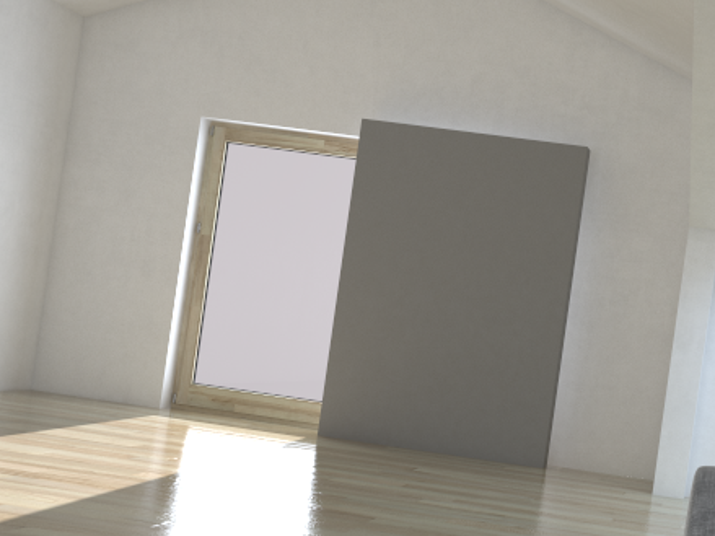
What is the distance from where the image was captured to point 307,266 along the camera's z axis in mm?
10939

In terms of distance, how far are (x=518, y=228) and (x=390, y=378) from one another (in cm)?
138

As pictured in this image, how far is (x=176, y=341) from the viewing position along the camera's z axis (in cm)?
1108

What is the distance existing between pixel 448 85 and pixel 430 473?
3167 millimetres

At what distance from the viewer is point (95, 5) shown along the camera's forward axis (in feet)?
36.4

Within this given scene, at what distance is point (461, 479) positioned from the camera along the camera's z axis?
334 inches

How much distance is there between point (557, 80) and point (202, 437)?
140 inches

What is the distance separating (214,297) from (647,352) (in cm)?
327

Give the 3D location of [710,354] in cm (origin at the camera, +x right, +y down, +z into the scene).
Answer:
(225, 55, 908)

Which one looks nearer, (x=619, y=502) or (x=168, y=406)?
(x=619, y=502)

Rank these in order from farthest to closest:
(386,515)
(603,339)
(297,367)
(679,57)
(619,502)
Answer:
(297,367), (603,339), (679,57), (619,502), (386,515)

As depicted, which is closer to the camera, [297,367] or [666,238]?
[666,238]

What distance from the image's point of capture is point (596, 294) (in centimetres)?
1014

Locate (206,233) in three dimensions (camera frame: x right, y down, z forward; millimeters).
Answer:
(-1095, -247, 11132)

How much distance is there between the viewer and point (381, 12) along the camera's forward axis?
10692 millimetres

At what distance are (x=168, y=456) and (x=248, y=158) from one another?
3691mm

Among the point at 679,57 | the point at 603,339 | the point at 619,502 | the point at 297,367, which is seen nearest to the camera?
the point at 619,502

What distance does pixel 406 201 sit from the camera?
10.2m

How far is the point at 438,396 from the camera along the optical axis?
10.1 m

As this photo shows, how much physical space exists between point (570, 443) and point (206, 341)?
113 inches

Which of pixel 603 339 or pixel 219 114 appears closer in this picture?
pixel 603 339

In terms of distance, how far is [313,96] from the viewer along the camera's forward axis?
1078 cm

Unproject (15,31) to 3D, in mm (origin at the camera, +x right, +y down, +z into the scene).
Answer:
(-2251, -1579, 10401)
